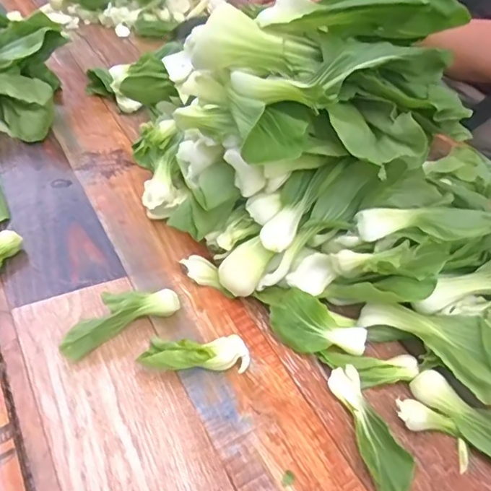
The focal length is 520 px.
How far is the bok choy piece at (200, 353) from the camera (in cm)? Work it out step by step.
Edge pixels: (140, 355), (250, 360)
Physical span ≈ 8.1 cm
Span in pixels = sqrt((250 - 140)^2 + (360 - 355)^2) = 110 px
Depth = focal length * physical span / span in pixels = 520 * 8.1 / 110 = 38.3 cm
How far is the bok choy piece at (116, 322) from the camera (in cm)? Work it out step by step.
Edge pixels: (59, 347), (174, 291)
Physical span ≈ 9.8 cm
Span in pixels = sqrt((174 - 59)^2 + (347 - 291)^2) = 128 px
Depth = focal length * physical span / span in pixels = 520 * 9.8 / 128 = 39.8 cm
